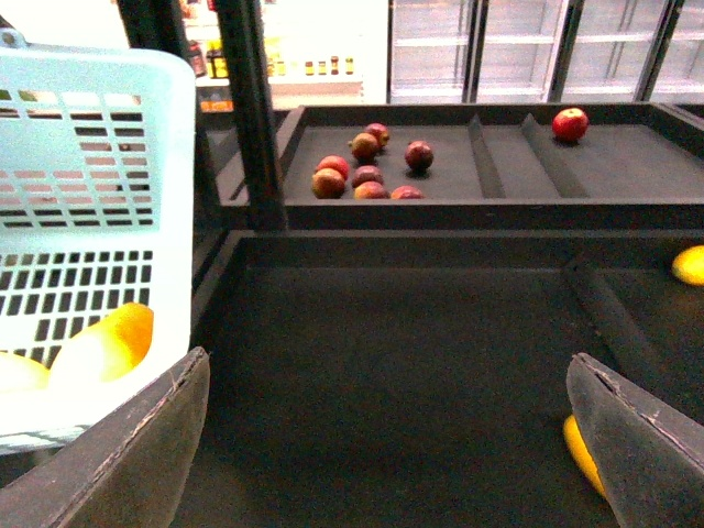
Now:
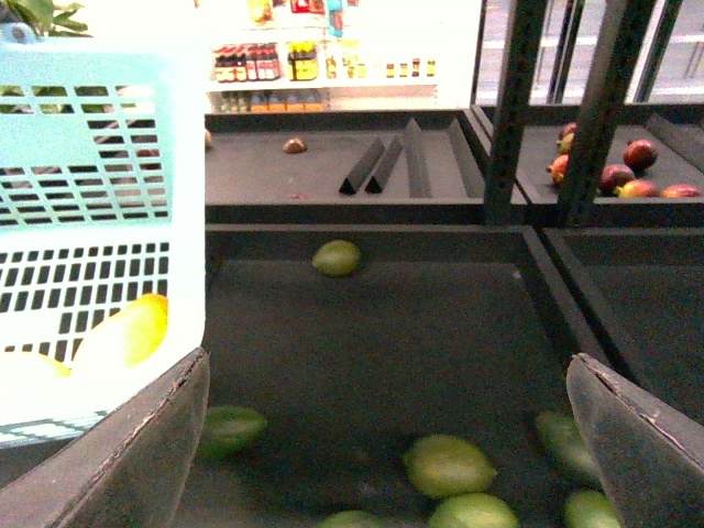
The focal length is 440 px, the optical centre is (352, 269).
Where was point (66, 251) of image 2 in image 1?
[46, 256]
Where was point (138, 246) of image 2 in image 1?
[120, 254]
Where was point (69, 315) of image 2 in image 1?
[47, 321]
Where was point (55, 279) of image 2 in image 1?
[34, 285]
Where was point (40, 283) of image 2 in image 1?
[17, 288]
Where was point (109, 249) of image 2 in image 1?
[91, 255]
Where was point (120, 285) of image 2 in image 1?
[101, 292]
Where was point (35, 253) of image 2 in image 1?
[14, 258]
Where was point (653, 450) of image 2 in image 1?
on the gripper
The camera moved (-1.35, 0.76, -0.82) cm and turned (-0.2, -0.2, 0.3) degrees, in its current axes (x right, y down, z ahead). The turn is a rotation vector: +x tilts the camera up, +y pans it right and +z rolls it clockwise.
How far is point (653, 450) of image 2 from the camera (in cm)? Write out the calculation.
Match in image 1: it moves with the camera, so can't triangulate
Depth by eye ~ 7.5 cm
